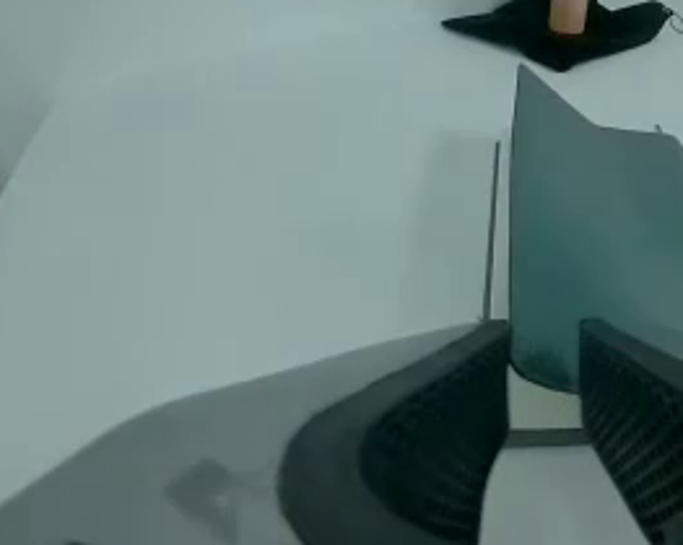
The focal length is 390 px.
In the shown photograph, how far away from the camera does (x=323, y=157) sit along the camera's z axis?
0.942ft

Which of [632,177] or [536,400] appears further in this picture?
[632,177]

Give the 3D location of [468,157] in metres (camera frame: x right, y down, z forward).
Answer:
(0.084, -0.078, 0.257)

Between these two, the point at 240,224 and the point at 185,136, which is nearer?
the point at 240,224

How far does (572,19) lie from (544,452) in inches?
21.44

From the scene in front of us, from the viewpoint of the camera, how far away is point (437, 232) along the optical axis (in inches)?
8.52

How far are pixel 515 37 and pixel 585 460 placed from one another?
0.444 m

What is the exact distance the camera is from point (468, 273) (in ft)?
0.637

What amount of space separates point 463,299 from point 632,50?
1.527 ft

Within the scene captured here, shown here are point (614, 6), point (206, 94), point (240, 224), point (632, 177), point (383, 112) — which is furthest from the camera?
point (614, 6)

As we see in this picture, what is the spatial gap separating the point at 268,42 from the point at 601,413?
50.7cm

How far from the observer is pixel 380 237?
0.733ft

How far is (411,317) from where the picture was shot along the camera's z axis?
0.613 feet

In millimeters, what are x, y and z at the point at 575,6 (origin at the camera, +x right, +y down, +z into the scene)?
(297, -361, 383)

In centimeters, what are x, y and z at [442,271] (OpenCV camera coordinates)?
(4.9, 0.1, 19.9)

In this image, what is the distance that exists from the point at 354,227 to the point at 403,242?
1.23 inches

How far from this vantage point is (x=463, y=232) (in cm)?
21.3

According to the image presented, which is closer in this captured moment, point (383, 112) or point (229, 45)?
point (383, 112)

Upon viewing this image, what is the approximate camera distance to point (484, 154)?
254mm

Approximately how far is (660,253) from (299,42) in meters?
0.471

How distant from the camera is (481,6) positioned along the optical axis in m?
0.471

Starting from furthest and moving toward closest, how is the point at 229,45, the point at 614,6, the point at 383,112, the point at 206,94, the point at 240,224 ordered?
1. the point at 614,6
2. the point at 229,45
3. the point at 206,94
4. the point at 383,112
5. the point at 240,224

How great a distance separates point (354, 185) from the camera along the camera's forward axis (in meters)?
0.259
